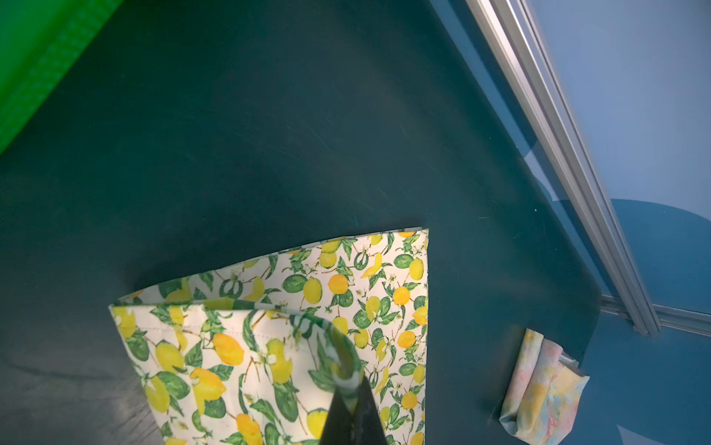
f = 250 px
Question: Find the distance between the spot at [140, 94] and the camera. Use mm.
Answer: 174 millimeters

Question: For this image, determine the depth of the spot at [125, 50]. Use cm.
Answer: 16.8 centimeters

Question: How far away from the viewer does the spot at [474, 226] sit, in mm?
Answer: 361 millimeters

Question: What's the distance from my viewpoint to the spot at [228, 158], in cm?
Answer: 20.4 centimeters

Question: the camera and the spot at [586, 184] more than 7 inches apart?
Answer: Yes

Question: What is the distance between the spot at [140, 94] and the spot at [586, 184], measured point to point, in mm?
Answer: 503 millimeters

